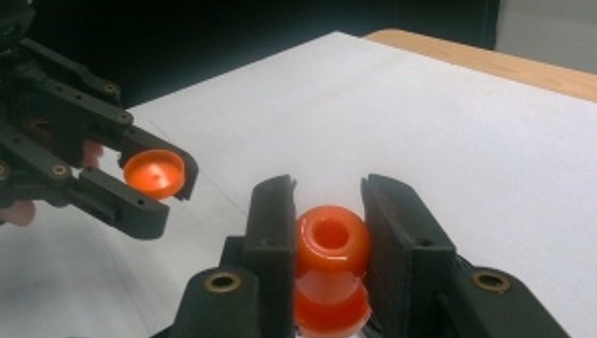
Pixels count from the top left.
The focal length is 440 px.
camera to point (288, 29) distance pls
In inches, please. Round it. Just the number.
31
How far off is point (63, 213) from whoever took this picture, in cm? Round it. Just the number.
35
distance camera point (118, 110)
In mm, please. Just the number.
220
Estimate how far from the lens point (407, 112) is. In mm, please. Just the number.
407
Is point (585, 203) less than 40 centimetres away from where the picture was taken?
yes
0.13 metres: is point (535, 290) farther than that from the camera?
yes
